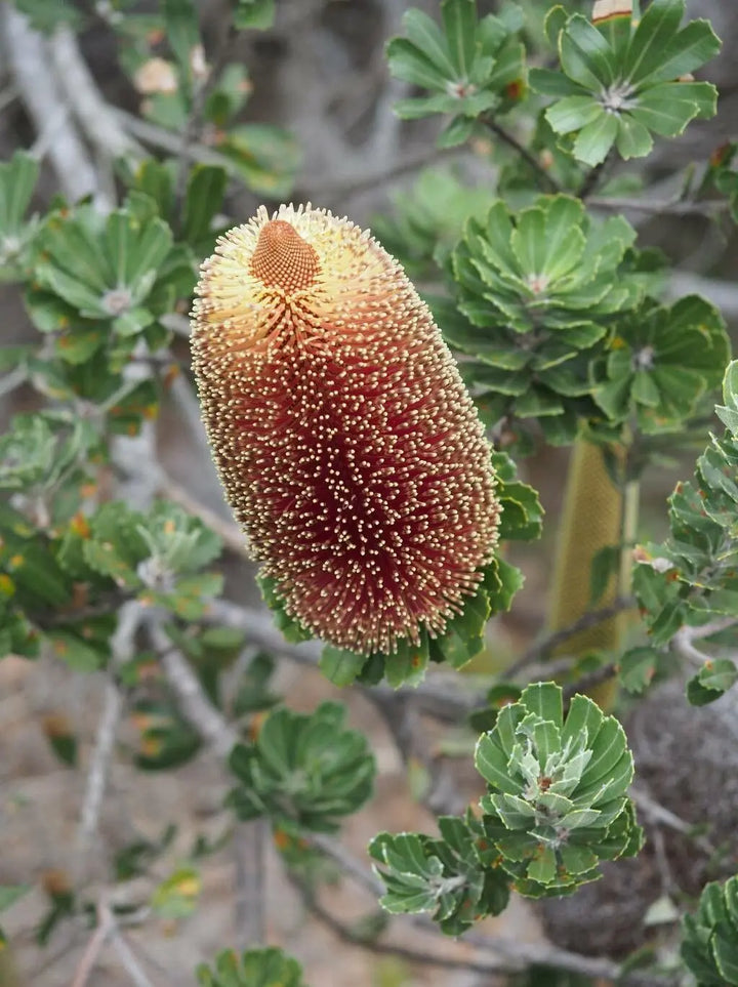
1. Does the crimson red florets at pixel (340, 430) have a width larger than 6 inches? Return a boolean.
false
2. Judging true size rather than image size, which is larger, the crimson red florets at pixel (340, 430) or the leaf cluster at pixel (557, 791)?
the crimson red florets
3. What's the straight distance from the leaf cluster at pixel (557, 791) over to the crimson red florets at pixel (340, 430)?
approximately 4.8 inches
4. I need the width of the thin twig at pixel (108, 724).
approximately 0.3 inches
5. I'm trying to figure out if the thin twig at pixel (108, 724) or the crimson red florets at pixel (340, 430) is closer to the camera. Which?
the crimson red florets
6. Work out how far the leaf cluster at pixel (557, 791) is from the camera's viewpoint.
approximately 17.6 inches
